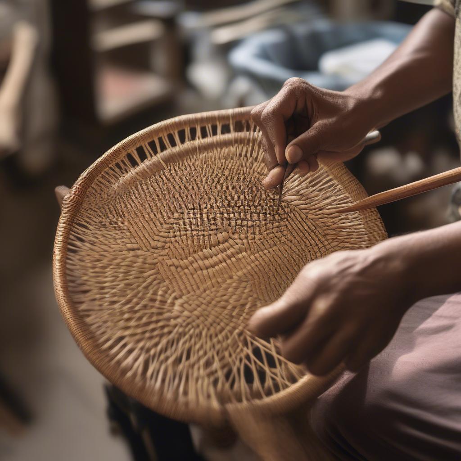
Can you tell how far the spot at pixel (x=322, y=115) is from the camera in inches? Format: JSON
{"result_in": 34.2}

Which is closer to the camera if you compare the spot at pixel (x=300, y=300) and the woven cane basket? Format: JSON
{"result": "spot at pixel (x=300, y=300)"}

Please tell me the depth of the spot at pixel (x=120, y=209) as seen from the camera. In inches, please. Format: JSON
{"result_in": 33.9}

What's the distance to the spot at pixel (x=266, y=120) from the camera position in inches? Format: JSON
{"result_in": 33.2}

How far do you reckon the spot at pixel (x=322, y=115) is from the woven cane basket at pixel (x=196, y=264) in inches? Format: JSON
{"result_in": 8.6}

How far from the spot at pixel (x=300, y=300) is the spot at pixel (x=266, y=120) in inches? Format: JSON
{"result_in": 10.5}

